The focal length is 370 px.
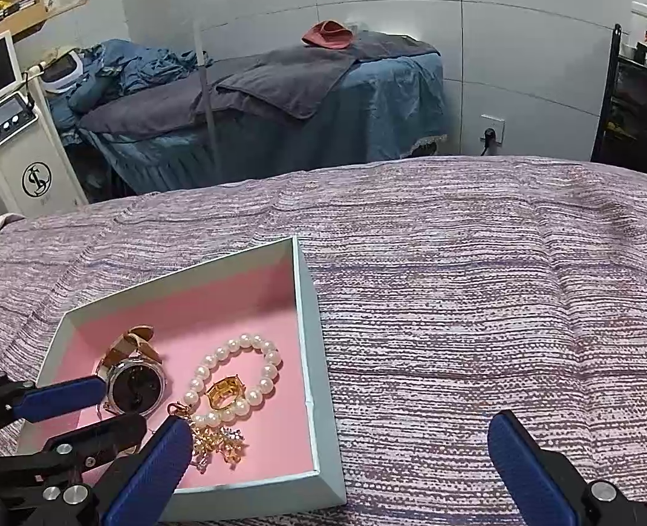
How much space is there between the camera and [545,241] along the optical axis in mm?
239

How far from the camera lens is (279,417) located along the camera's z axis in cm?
18.9

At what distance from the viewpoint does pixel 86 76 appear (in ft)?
4.598

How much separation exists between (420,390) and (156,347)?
0.622 ft

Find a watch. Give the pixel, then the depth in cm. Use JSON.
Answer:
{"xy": [133, 384], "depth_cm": 19.9}

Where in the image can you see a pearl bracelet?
[236,381]

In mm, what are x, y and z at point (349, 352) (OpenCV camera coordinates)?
(15, 52, 212)

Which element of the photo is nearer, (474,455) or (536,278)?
(474,455)

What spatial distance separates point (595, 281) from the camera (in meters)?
0.196

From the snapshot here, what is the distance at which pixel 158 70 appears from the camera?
142.3cm

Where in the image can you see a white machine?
[9,126]

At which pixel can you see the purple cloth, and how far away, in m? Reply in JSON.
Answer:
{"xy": [523, 296], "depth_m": 0.205}

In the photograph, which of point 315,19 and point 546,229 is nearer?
point 546,229

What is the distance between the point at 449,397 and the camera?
0.568 feet

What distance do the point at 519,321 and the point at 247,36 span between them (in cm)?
182.7

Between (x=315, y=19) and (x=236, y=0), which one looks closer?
(x=315, y=19)

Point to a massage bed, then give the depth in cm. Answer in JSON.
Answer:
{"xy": [282, 102], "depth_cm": 74.2}

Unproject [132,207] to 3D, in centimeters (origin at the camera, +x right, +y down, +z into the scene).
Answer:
(-26.0, -8.2, 45.8)

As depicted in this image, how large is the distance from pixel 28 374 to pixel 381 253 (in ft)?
1.097

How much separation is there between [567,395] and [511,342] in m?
0.045

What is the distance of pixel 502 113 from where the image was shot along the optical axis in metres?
1.083

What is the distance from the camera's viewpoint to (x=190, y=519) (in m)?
0.145
